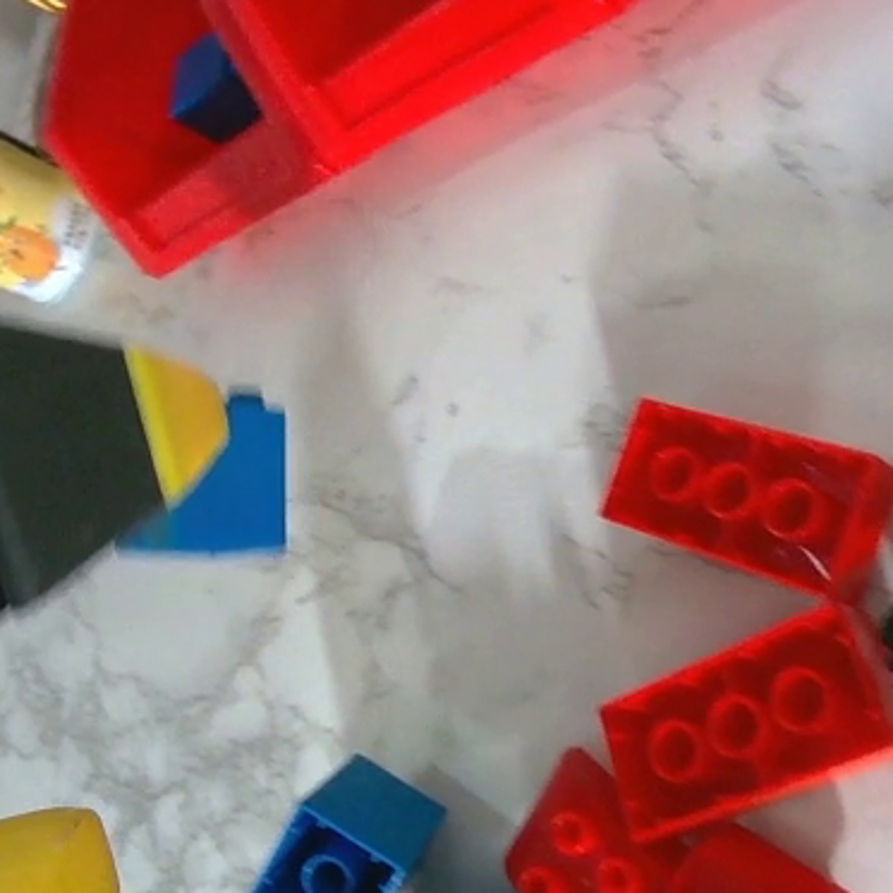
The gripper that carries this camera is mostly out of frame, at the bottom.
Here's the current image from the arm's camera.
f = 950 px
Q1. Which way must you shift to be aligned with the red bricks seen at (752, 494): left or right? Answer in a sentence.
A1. The red bricks seen at (752, 494) is positioned to the gripper's right.

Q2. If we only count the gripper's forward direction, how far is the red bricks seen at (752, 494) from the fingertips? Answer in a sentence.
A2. Along the gripper's pointing direction, the red bricks seen at (752, 494) lies ahead of the fingertips by 0.124 meters.

